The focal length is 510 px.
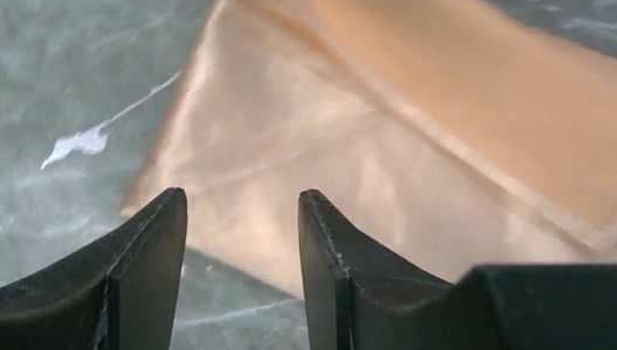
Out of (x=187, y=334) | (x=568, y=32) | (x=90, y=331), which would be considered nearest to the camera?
(x=90, y=331)

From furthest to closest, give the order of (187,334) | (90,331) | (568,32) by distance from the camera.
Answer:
(568,32) > (187,334) > (90,331)

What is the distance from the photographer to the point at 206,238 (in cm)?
25.2

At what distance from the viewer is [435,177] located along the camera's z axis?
256 mm

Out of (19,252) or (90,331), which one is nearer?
(90,331)

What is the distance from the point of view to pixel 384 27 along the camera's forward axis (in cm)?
25.7

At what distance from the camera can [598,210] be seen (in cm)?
24.6

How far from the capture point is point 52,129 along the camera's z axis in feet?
0.84

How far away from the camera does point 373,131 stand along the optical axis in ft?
0.84

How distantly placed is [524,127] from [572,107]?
24 mm

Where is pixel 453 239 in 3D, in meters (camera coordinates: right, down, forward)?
(0.068, 0.030, 0.253)

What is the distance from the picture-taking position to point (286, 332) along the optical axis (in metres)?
0.25

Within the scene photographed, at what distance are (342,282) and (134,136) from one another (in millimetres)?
204

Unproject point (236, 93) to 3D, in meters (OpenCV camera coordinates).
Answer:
(-0.038, -0.042, 0.260)

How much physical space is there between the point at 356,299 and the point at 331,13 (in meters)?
0.21

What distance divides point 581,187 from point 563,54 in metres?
0.07

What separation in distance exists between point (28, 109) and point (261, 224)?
5.51 inches

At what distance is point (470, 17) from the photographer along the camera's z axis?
263mm

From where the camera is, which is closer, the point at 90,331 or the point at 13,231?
the point at 90,331

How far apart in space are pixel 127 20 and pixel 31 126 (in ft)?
0.25

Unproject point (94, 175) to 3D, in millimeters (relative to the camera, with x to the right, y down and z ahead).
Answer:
(-110, 0, 255)

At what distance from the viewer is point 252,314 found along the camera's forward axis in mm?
248

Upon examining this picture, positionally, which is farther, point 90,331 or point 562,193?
point 562,193
